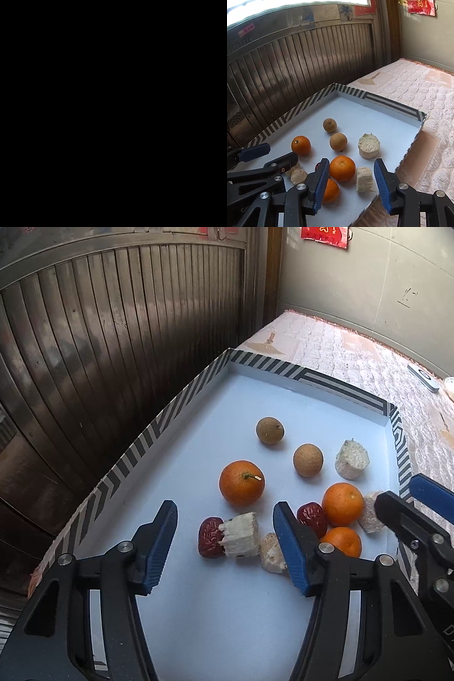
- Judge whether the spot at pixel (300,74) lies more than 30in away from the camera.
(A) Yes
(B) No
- B
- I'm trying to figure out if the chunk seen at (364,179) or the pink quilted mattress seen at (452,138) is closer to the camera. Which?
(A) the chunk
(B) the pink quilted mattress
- A
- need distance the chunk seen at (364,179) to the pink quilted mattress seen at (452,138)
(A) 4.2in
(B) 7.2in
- B
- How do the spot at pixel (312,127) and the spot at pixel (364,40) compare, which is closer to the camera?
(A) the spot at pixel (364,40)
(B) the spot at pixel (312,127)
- B
